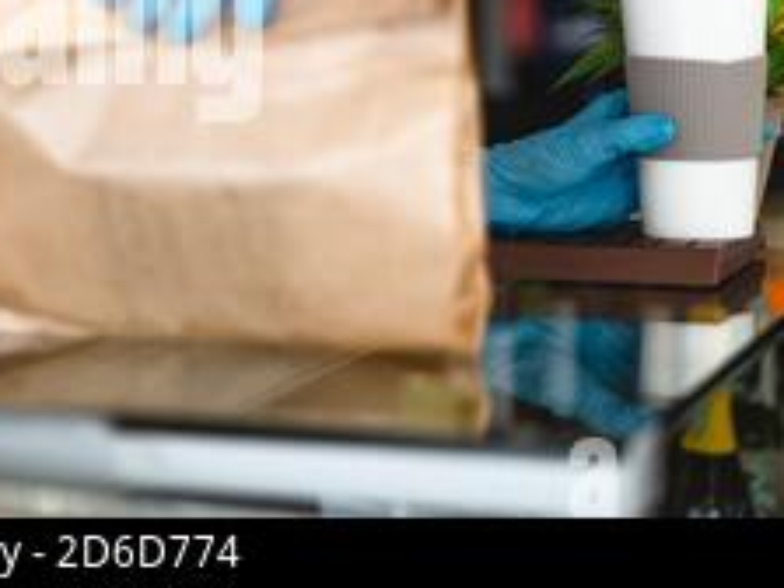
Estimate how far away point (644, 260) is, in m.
1.72
